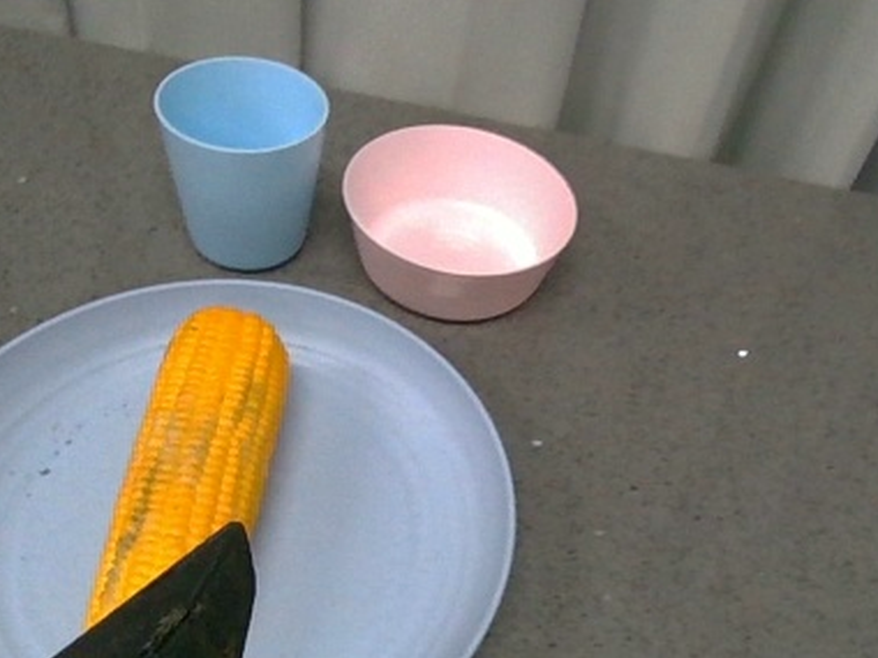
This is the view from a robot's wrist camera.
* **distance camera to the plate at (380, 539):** 368 millimeters
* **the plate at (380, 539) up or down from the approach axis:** down
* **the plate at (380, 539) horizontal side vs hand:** left
